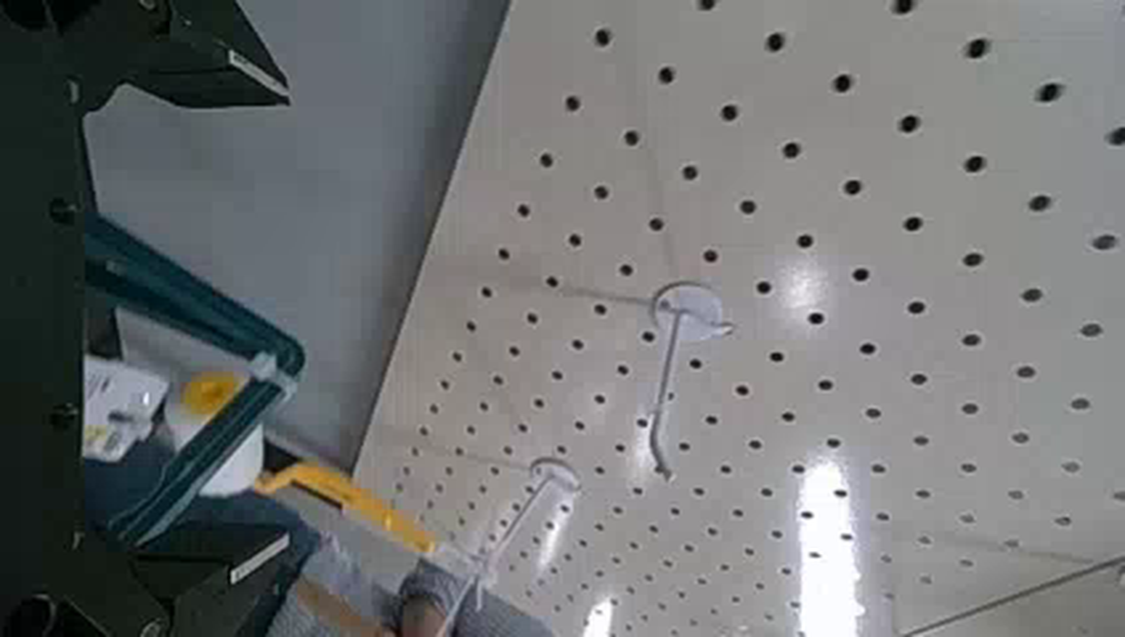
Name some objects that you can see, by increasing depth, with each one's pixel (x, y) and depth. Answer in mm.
1. teal metal frame: [266, 335]; 210 mm
2. white pegboard: [815, 306]; 264 mm
3. white wall hook: [685, 311]; 283 mm
4. yellow plastic tool: [330, 484]; 328 mm

